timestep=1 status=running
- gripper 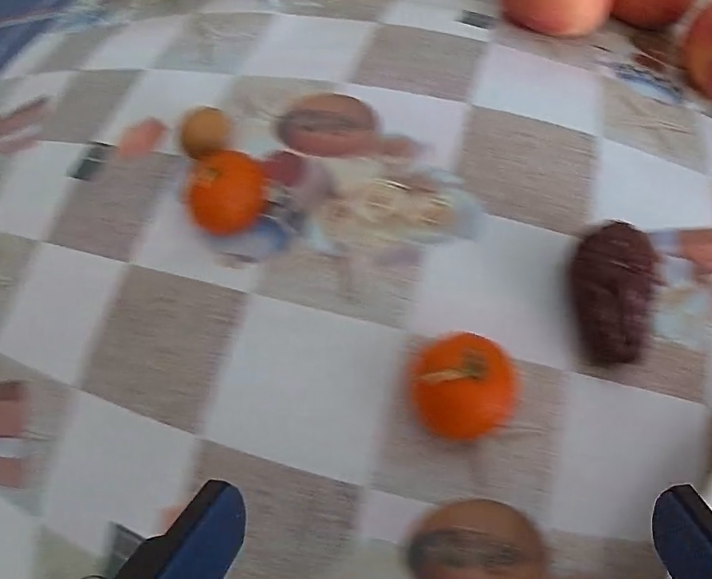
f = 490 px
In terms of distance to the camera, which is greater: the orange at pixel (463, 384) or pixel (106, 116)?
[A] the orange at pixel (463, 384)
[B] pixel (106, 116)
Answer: [B]
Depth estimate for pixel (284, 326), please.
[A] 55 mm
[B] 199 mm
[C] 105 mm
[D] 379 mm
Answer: [B]
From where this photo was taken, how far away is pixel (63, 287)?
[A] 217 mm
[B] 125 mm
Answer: [A]
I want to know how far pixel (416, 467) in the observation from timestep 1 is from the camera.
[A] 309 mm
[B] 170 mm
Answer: [B]
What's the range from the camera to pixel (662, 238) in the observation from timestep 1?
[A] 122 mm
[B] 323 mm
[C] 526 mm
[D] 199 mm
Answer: [D]
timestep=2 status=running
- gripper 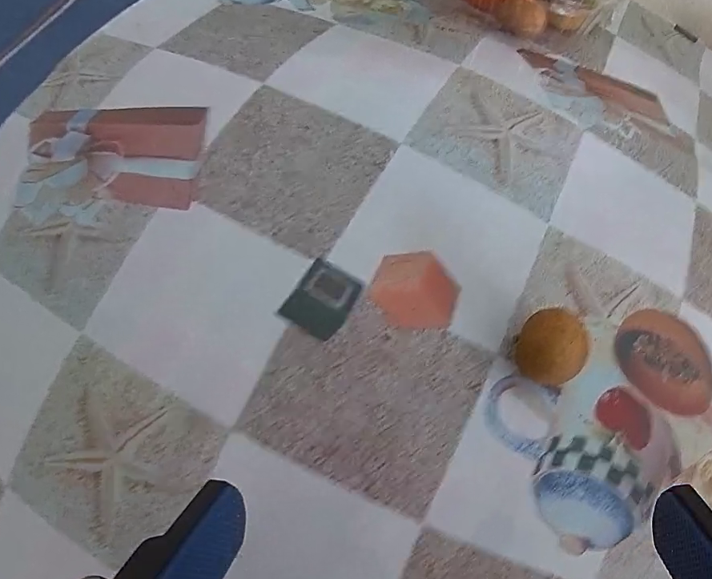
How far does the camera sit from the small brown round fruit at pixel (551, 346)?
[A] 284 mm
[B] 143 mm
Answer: [B]
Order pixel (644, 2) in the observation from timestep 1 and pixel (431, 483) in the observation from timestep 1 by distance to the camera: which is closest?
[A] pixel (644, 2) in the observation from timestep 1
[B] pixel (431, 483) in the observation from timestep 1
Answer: [B]
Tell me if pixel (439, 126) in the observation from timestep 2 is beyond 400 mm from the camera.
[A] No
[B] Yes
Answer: [A]
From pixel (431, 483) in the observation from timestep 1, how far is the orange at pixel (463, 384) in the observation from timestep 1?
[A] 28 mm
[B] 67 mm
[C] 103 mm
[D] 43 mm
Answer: [D]
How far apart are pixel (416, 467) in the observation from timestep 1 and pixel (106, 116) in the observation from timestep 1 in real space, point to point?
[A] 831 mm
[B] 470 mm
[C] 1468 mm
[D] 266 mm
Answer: [D]
